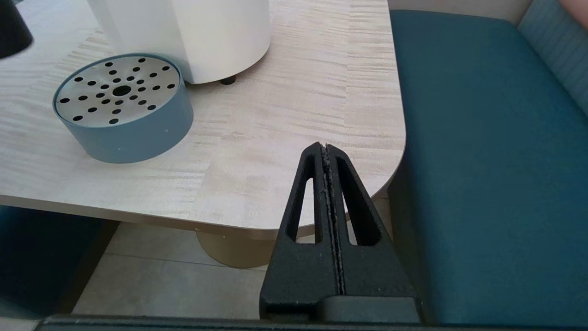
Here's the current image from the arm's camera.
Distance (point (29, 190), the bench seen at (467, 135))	0.847 meters.
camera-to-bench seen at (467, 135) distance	0.760 meters.
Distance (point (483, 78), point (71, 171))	1.053 meters.
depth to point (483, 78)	0.916 meters.
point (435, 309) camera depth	0.529 meters.
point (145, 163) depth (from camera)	0.305 meters.
